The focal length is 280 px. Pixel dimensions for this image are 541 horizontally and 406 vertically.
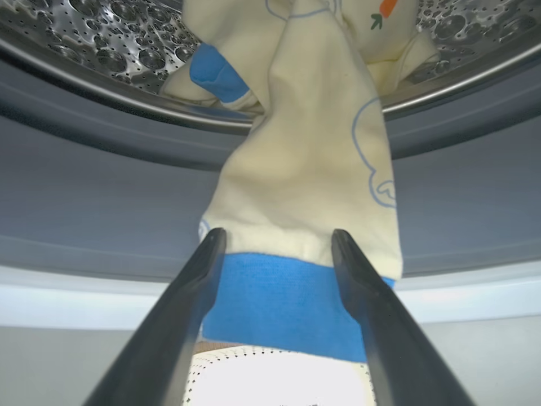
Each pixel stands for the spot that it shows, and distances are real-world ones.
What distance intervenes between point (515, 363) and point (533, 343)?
0.167 feet

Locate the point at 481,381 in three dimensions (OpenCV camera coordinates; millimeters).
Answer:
(303, 257, 376)

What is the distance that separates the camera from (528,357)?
0.393 m

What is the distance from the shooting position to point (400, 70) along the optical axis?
181mm

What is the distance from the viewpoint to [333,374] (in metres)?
0.360

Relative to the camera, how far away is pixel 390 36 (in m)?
0.169

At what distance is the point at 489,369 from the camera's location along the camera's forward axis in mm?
384

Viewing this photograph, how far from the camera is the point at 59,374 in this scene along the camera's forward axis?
1.155 ft

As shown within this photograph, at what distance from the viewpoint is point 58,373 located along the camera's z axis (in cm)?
35.2

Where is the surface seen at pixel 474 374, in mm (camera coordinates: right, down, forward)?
(295, 248, 380)

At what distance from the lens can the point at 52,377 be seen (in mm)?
350

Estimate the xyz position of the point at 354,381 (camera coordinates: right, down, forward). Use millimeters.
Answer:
(110, 233, 354)

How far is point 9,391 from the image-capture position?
33.9cm

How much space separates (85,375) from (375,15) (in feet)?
1.614
